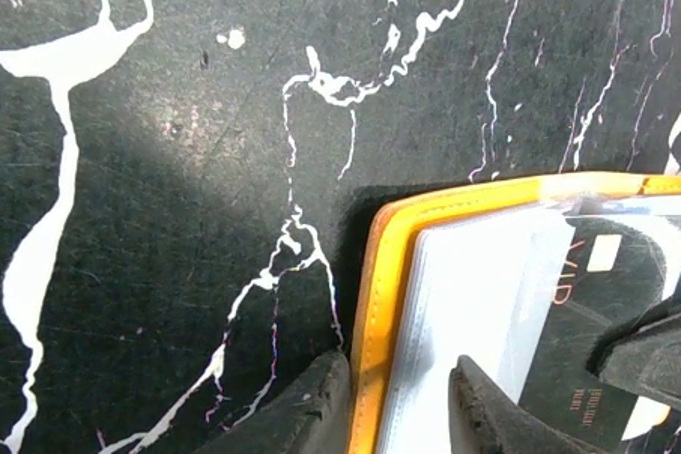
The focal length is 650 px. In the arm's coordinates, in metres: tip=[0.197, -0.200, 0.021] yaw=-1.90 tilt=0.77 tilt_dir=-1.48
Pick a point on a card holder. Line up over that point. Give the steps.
Card holder: pixel (369, 354)
Where the gripper would land: (387, 356)
Error right in the picture ≈ -0.004 m
Error up in the picture ≈ 0.003 m
Picture right, in the arm's axes = (cos(yaw), sin(yaw)) = (cos(-1.90), sin(-1.90)) = (-0.323, -0.946)
Picture up, in the arm's axes = (-sin(yaw), cos(yaw)) = (0.946, -0.323)
Move = error right × picture right + error up × picture up = -0.004 × (-0.323, -0.946) + 0.003 × (0.946, -0.323) = (0.004, 0.003) m
Goal = tip + move = (0.197, -0.200) + (0.004, 0.003) = (0.201, -0.197) m
Length of the move = √(0.004² + 0.003²) = 0.005 m
Lined up before moving (within 0.02 m)? 0.005 < 0.02, so yes
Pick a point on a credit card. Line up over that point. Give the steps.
Credit card: pixel (579, 326)
Where the gripper would land: (387, 356)
Error right in the picture ≈ 0.064 m
Error up in the picture ≈ -0.018 m, ignoring height (the point only appears above the landing spot because of the viewpoint)
Picture right, in the arm's axes = (cos(yaw), sin(yaw)) = (cos(-1.90), sin(-1.90)) = (-0.323, -0.946)
Picture up, in the arm's axes = (-sin(yaw), cos(yaw)) = (0.946, -0.323)
Move = error right × picture right + error up × picture up = 0.064 × (-0.323, -0.946) + (-0.018) × (0.946, -0.323) = (-0.038, -0.055) m
Goal = tip + move = (0.197, -0.200) + (-0.038, -0.055) = (0.159, -0.255) m
Length of the move = √((-0.038)² + (-0.055)²) = 0.067 m
Lined up before moving (within 0.02 m)? 0.067 ≥ 0.02, so no
